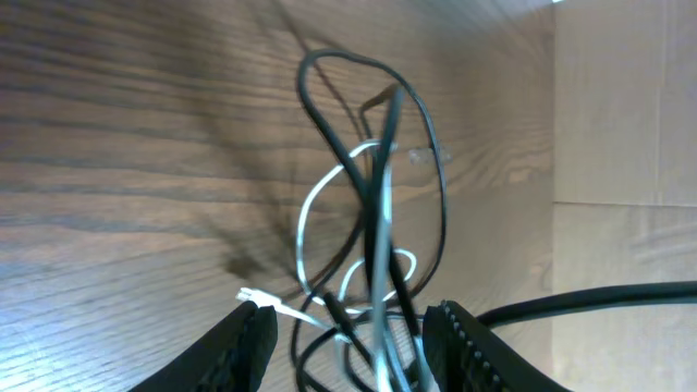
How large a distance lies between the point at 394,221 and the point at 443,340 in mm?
240

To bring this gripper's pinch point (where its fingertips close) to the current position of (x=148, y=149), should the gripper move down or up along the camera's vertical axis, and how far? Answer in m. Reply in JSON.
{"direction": "up", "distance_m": 0.057}

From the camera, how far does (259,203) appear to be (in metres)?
0.22

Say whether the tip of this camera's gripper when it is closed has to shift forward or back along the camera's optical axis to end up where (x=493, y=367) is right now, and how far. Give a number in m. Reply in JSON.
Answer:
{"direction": "back", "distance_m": 0.033}

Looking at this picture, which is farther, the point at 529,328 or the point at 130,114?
the point at 529,328

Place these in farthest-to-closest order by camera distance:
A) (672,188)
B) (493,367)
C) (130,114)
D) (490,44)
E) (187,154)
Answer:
1. (672,188)
2. (490,44)
3. (187,154)
4. (130,114)
5. (493,367)

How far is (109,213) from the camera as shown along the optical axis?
16.3 centimetres

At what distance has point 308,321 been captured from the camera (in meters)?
0.26

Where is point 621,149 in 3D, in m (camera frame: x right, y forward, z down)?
(0.510, 0.661, -0.088)

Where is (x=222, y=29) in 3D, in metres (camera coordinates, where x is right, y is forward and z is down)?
(-0.073, 0.201, -0.095)

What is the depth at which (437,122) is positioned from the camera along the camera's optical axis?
382 mm

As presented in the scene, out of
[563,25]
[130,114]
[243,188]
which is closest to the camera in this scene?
[130,114]

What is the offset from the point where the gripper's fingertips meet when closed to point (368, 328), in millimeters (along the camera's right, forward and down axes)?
(16, 204, 78)

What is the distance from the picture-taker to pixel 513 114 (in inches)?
21.92

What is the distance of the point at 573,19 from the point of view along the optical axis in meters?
0.69

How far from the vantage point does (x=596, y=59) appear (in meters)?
0.68

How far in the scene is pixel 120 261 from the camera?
0.548 feet

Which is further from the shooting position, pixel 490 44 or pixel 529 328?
pixel 529 328

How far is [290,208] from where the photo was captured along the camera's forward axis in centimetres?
24.0

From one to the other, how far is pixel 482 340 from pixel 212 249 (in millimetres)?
167

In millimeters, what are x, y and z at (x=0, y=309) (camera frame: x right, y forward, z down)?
(-138, 138, 45)

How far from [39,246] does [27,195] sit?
0.02 metres

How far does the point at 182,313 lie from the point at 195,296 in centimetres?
1.0

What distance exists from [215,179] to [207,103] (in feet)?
0.14

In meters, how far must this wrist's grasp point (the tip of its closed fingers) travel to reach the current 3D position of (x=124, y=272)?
0.13

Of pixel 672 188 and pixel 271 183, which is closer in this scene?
pixel 271 183

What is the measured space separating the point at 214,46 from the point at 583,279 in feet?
2.64
